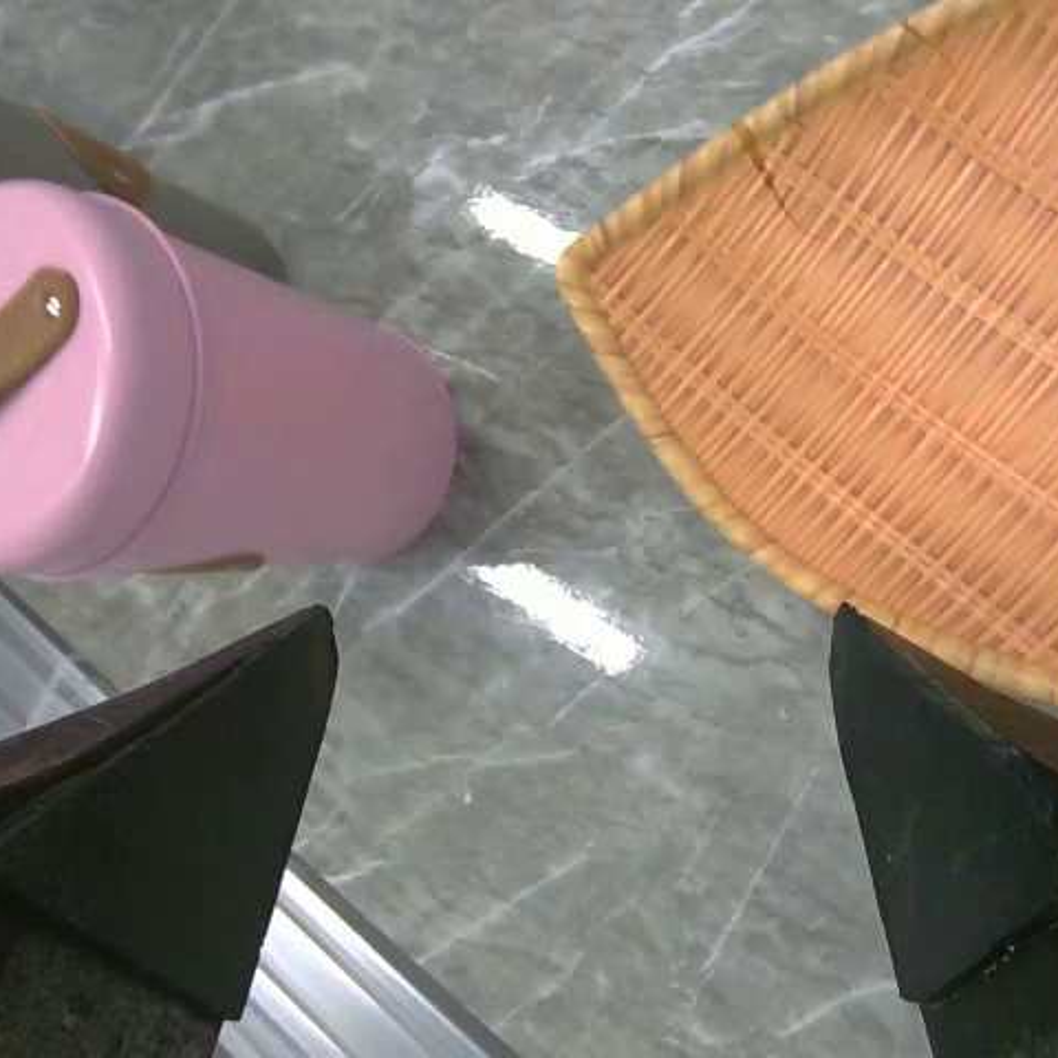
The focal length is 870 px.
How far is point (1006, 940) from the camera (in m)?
0.082
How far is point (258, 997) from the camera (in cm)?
38.4
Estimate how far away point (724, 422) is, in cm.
30.8
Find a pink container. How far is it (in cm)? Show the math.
Position in the image: (217, 417)
Endpoints: (170, 239), (170, 567)
Span in pixels = 567 - 239 = 328 px
Physical span: about 9.3 cm
Depth = focal length * physical span / span in pixels = 870 * 9.3 / 328 = 24.7 cm
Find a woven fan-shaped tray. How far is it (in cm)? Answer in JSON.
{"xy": [946, 325], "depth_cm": 29.3}
